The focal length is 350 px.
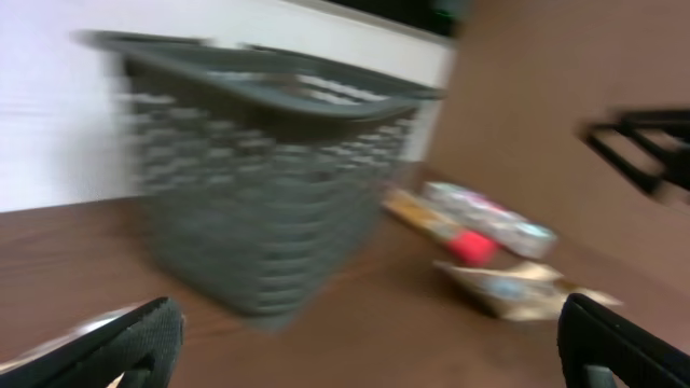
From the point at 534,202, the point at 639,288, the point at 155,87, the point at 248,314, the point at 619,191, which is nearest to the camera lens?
the point at 155,87

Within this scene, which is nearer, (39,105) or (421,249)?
(39,105)

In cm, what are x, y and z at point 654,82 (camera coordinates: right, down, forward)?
(63.7, -23.2, 71.8)

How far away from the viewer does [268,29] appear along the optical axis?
2.075 ft

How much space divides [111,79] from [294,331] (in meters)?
0.446

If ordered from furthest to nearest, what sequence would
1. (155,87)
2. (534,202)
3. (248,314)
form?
(534,202), (248,314), (155,87)

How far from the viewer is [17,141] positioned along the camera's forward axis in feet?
1.542

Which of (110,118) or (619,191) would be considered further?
(619,191)

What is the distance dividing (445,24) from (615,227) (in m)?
0.692

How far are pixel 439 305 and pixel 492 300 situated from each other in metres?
0.075

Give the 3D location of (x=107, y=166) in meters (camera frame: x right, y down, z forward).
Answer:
(-0.385, -0.045, 0.556)

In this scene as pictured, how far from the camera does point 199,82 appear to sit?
0.284m

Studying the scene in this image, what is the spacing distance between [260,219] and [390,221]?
1.410ft

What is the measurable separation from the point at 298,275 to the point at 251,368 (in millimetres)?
104

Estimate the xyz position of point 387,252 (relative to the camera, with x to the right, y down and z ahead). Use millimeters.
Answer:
(71, 103, 618)

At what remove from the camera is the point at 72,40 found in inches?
18.14

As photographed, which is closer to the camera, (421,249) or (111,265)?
(111,265)

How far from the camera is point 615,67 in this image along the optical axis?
2.493 feet

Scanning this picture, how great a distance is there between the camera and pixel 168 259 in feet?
1.438

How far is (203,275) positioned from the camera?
407mm

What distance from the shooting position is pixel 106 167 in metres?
0.556

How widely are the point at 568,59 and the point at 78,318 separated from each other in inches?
40.51

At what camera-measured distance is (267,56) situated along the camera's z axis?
570mm
